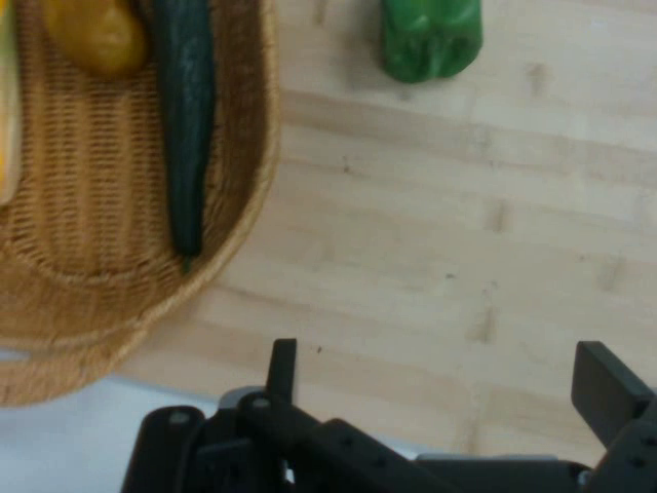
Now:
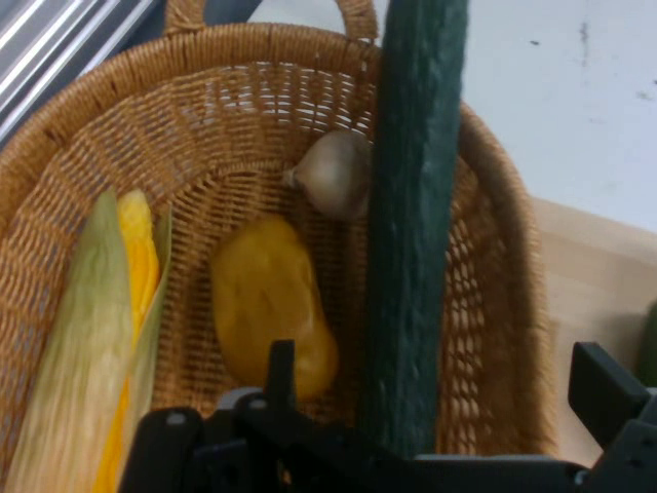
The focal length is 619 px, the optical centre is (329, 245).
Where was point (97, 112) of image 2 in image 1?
out of view
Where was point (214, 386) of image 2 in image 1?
[70, 84]
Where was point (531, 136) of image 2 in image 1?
out of view
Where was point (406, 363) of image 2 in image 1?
[175, 17]
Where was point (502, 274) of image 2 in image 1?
out of view
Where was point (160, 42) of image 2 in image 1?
out of view
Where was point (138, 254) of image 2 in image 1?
out of view
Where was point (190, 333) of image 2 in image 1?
[45, 50]
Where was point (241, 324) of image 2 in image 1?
[65, 21]
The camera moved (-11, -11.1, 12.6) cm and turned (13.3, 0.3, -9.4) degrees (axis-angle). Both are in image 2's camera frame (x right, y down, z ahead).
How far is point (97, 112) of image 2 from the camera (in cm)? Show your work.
Match in image 1: out of view, so can't triangulate
Depth by eye ≈ 32.8 cm
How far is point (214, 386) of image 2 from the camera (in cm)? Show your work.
Match in image 1: (70, 84)
Lens distortion: small
Corrected for the turn = (70, 84) rotated by (-13.3, -0.3, 9.4) degrees = (94, 192)
Shift in y = 192 - 386 = -194 px
Pixels from centre = 192 - 245 = -53 px
Depth = (focal length × move down - pixels from centre × move ahead) / shift = (619 × (-11.1) - (-53) × 12.6) / (-194) = (-6870.9 - (-667.8)) / (-194) = -6203.1 / (-194) = 32.0 cm
